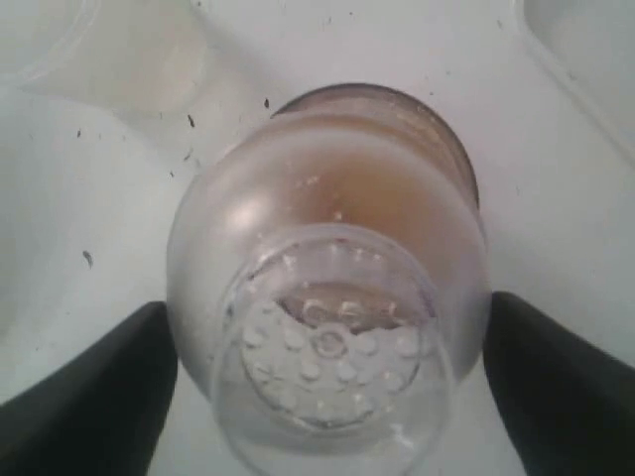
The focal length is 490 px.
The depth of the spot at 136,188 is 13.1 inches.
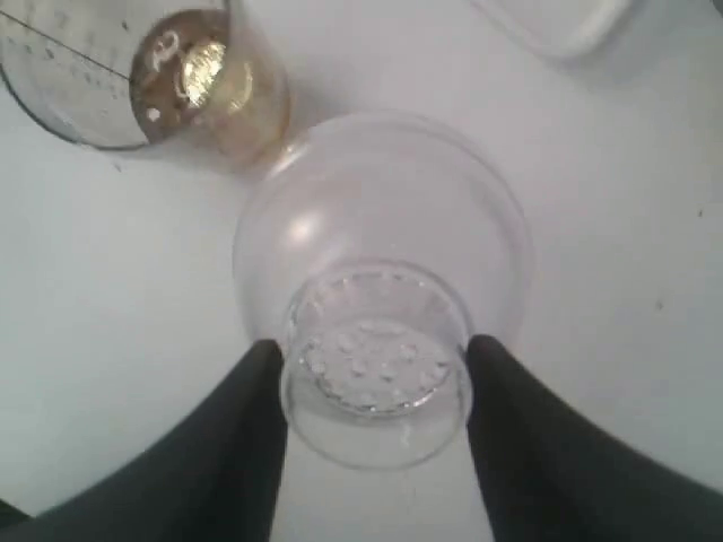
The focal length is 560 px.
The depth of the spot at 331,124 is 12.9 inches.
